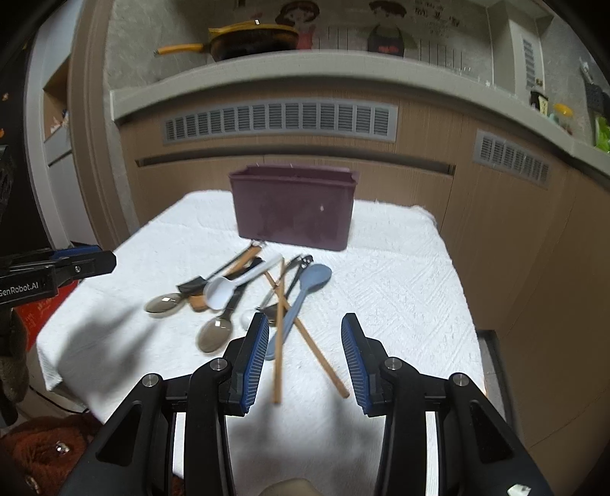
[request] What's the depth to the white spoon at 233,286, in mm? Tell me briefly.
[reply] In this image, the depth of the white spoon at 233,286 is roughly 273 mm.
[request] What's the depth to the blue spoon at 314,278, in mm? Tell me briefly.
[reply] In this image, the depth of the blue spoon at 314,278 is roughly 280 mm.
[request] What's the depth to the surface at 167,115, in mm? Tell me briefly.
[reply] In this image, the depth of the surface at 167,115 is roughly 465 mm.
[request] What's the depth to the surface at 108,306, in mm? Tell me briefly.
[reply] In this image, the depth of the surface at 108,306 is roughly 239 mm.
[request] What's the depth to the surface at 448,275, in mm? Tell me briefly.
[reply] In this image, the depth of the surface at 448,275 is roughly 292 mm.
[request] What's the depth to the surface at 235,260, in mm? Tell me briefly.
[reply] In this image, the depth of the surface at 235,260 is roughly 328 mm.
